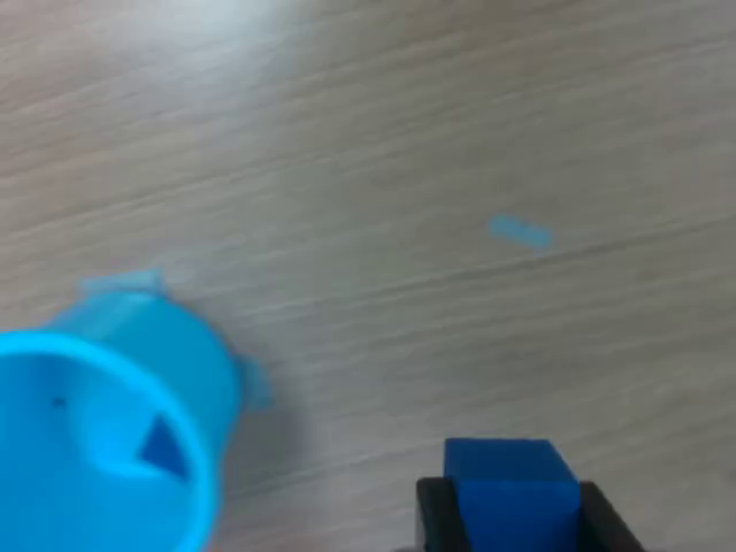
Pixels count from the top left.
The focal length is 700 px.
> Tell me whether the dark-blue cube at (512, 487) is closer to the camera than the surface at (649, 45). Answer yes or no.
yes
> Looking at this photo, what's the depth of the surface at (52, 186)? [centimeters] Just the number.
28
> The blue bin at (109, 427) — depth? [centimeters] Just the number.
30
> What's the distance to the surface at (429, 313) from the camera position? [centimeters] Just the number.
28
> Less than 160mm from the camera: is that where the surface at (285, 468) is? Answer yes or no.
no
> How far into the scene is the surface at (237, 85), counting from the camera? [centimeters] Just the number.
26
